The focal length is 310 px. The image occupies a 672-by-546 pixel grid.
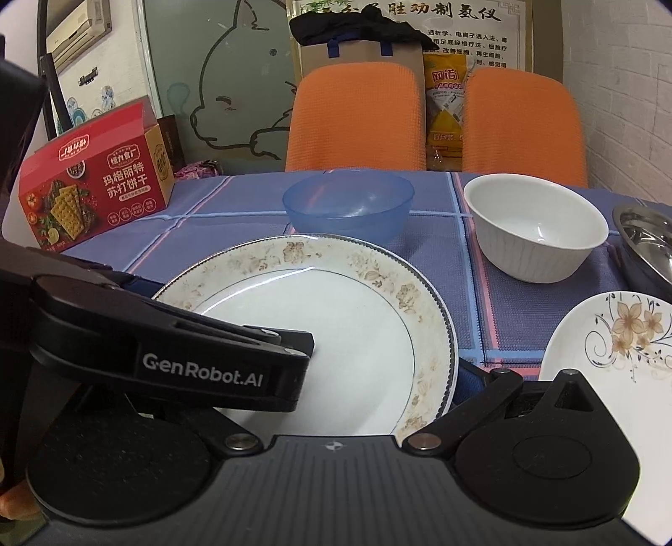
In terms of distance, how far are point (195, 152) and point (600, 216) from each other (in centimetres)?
169.0

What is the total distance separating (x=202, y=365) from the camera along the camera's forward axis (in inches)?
2.79

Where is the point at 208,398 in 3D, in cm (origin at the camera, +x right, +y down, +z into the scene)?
(-3.3, 3.2, 7.2)

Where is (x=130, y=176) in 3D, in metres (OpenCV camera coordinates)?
(-0.264, -0.125, 0.322)

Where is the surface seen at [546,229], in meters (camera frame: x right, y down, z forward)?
(0.175, -0.037, 0.217)

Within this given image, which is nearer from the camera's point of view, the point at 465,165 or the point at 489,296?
the point at 489,296

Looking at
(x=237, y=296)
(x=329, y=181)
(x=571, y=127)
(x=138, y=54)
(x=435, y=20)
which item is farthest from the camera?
(x=138, y=54)

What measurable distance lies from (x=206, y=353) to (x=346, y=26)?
1100 mm

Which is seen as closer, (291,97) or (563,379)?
(563,379)

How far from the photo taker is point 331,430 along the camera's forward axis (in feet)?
0.379

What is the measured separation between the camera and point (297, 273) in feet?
0.602

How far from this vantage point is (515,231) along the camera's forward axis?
22.9 centimetres

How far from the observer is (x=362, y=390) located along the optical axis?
0.128 metres

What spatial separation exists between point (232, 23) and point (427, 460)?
5.099 ft

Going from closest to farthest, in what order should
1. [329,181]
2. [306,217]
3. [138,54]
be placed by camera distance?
[306,217]
[329,181]
[138,54]

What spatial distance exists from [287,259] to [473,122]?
70.3 centimetres

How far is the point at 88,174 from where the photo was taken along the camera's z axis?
294mm

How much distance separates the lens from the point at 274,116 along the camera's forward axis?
126.0 centimetres

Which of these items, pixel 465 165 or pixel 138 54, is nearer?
pixel 465 165

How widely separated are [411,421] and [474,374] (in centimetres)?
3.0

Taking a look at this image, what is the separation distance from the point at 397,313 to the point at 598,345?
12.2cm

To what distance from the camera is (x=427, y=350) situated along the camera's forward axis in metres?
0.125

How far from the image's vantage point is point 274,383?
0.083m
